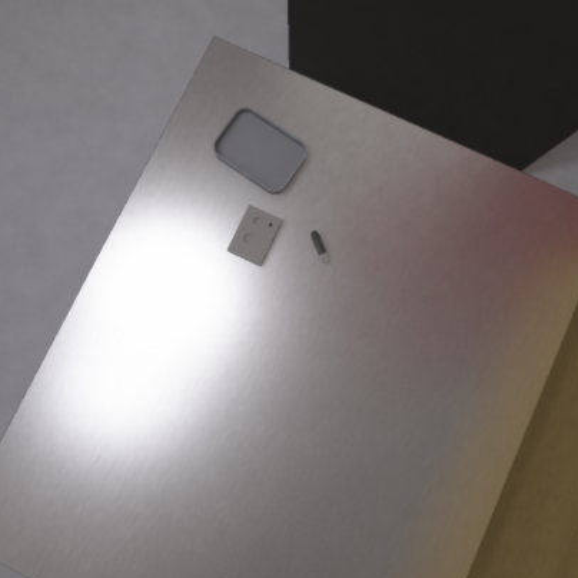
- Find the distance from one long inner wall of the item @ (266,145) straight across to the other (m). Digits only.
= 0.08
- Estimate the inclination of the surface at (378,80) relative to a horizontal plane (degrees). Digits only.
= 90
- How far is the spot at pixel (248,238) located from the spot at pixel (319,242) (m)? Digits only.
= 0.10
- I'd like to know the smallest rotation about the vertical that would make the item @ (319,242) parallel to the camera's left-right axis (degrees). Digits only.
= 68
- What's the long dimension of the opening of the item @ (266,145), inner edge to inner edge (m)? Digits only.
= 0.11
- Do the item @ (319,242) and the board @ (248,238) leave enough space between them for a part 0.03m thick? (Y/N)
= Y.
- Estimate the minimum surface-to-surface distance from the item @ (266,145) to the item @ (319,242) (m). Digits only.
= 0.07
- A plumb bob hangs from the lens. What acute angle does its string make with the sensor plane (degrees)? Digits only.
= 85
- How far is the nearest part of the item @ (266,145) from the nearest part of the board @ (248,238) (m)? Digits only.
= 0.03
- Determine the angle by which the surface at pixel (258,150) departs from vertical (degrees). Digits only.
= 90
